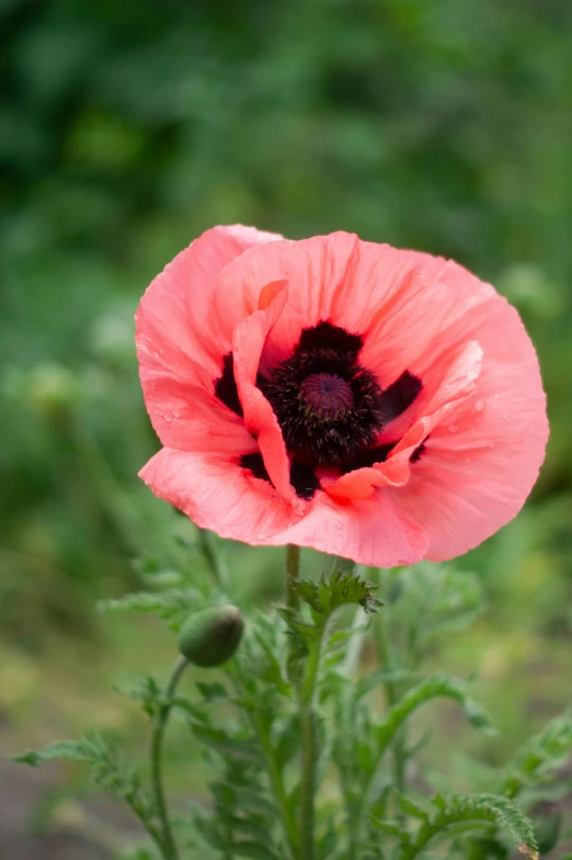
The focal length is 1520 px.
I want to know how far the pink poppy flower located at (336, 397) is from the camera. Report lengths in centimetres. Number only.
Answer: 44.1
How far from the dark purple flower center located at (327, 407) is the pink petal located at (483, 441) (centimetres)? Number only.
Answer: 4.6
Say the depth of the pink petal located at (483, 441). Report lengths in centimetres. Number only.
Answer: 43.1
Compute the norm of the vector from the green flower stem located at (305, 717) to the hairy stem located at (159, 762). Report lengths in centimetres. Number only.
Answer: 5.2
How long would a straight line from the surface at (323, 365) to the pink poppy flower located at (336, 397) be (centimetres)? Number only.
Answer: 1.6
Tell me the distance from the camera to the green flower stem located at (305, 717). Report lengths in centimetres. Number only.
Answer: 45.0
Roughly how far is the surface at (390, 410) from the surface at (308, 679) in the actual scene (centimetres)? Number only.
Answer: 8.3
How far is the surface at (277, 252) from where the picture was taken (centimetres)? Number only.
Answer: 42.4
